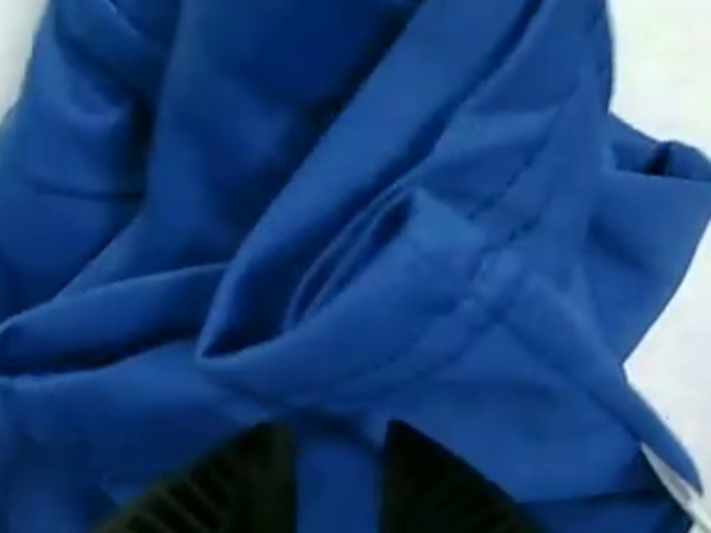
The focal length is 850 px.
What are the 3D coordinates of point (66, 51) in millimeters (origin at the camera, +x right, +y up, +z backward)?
(-46, 34, -139)

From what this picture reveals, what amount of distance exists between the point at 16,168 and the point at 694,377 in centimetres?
14.1

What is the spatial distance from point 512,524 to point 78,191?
0.091 m

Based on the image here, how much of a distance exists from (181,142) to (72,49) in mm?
24

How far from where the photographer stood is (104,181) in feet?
0.479

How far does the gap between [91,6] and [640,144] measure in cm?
9.6

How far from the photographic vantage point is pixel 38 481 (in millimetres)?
144

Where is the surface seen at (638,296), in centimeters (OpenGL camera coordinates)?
(5.0, -0.5, -15.3)

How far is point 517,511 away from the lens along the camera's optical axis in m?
0.105

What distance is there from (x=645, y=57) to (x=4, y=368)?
125 millimetres

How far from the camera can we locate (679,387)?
183 mm

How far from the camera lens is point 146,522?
102mm

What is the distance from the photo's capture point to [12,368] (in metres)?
0.138

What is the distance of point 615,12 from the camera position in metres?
0.157

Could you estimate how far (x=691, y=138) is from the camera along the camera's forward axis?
0.165m

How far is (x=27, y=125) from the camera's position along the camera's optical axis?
0.143 meters

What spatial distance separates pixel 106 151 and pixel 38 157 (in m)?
0.012

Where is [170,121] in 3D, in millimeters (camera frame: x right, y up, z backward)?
(-28, 22, -132)
